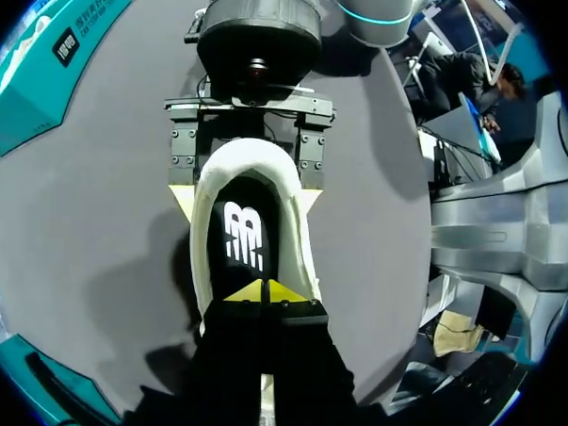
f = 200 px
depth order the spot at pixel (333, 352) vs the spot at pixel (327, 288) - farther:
The spot at pixel (327, 288)
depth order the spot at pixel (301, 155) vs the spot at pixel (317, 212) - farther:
The spot at pixel (317, 212)
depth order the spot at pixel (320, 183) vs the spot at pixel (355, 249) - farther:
The spot at pixel (355, 249)
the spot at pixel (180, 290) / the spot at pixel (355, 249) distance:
21.3 cm
